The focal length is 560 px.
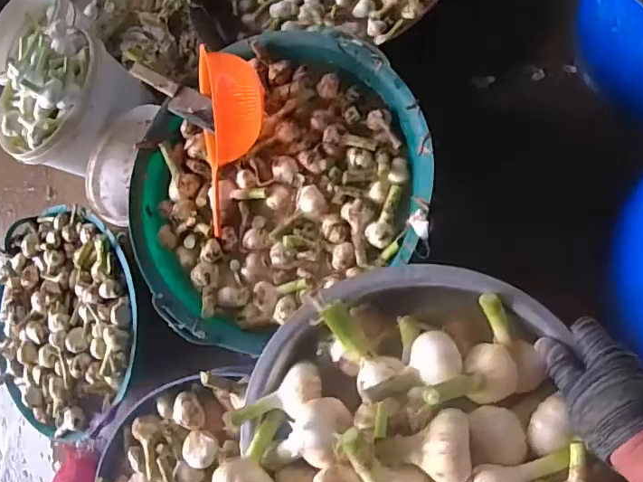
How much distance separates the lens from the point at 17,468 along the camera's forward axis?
4.864 feet

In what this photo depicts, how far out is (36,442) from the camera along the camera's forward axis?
1446 millimetres

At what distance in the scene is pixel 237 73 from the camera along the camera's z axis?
2.747 feet

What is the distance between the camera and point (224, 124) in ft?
2.77

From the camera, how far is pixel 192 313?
2.968 ft

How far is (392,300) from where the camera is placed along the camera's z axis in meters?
0.50

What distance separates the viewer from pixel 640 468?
13.10 inches

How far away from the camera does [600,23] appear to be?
91.8cm

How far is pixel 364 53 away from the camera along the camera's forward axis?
893mm
